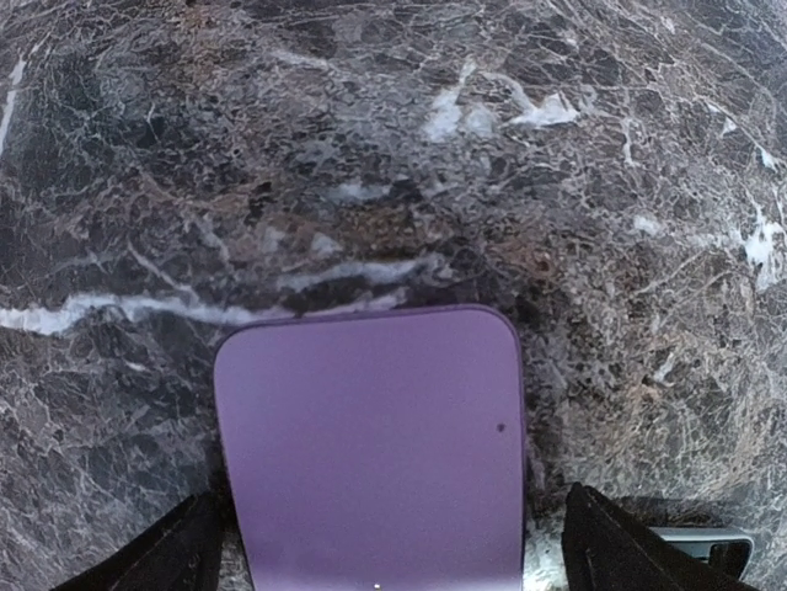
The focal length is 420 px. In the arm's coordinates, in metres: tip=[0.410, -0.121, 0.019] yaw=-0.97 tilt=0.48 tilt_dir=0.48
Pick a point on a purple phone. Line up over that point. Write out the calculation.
Purple phone: pixel (370, 456)
Going straight down, the gripper lands at: (394, 521)
Gap right in the picture ≈ -0.005 m
Gap up in the picture ≈ 0.019 m
Picture right, in the arm's axes = (cos(yaw), sin(yaw)) = (cos(-0.97), sin(-0.97)) = (0.565, -0.825)
Picture up, in the arm's axes = (-sin(yaw), cos(yaw)) = (0.825, 0.565)
Move = gap right · picture right + gap up · picture up = -0.005 · (0.565, -0.825) + 0.019 · (0.825, 0.565) = (0.013, 0.015) m
New position = tip + move = (0.410, -0.121) + (0.013, 0.015) = (0.423, -0.106) m
Length of the move = √(0.013² + 0.015²) = 0.01985 m
Already lined up (within 0.02 m)? 0.01985 < 0.02, so yes
